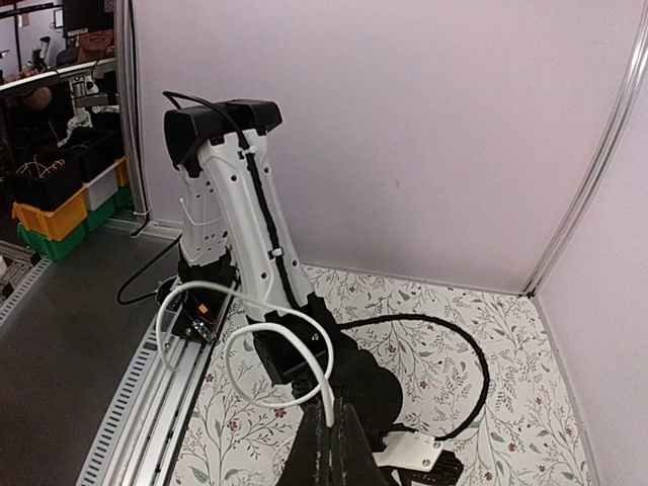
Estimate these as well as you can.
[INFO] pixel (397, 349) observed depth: 61.0 cm
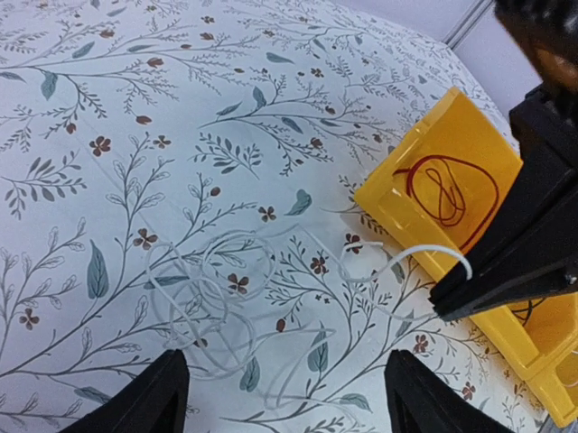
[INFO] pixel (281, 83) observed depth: 28.5 cm
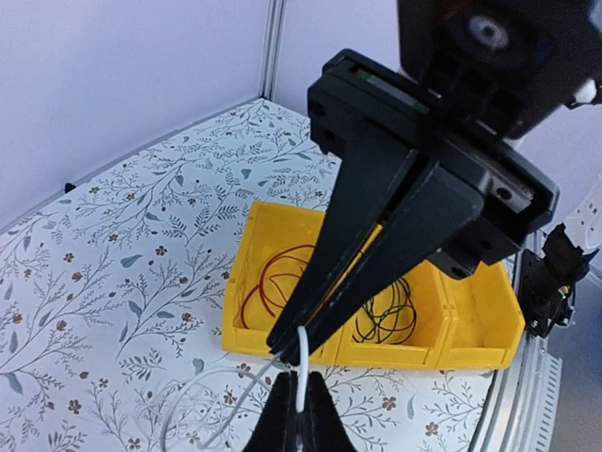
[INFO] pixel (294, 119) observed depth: 74.3 cm
